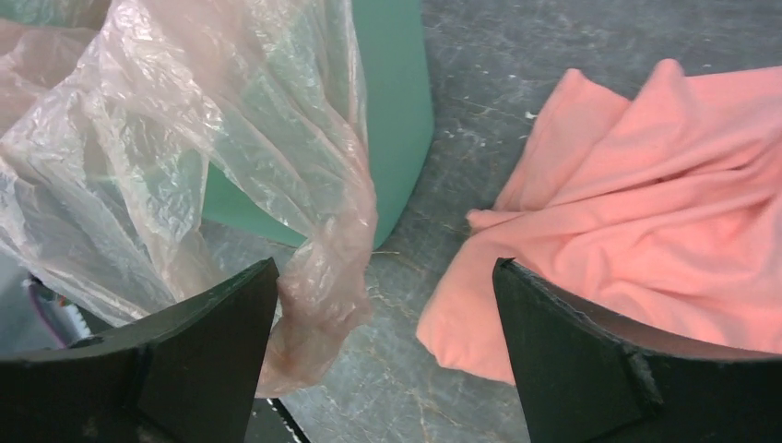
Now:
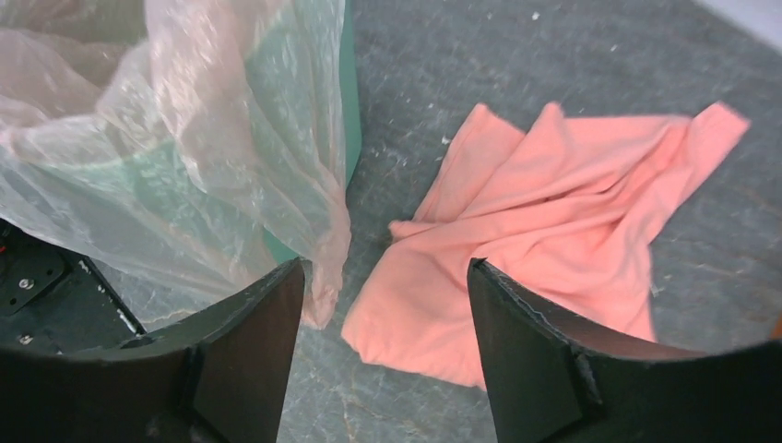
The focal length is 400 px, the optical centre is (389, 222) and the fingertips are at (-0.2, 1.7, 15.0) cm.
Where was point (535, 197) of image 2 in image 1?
[644, 177]
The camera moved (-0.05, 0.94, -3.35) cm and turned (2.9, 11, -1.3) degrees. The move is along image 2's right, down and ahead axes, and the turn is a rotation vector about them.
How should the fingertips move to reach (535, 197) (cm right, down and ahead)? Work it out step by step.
Same point in image 1: (644, 177)
Lens distortion: small, but the parallax is too slight for a reliable depth
Depth ≈ 37.3 cm
Right of the camera = (x − centre x) × depth ÷ focal length = (535 − 389) × 37.3 ÷ 400 = 13.6 cm
Down from the camera = (y − centre y) × depth ÷ focal length = (197 − 222) × 37.3 ÷ 400 = -2.3 cm
From the fingertips = (right, down, depth) − fingertips = (13.6, -2.3, 37.3) − (-0.2, 1.7, 15.0) = (13.8, -4.0, 22.3) cm
Between the fingers? no
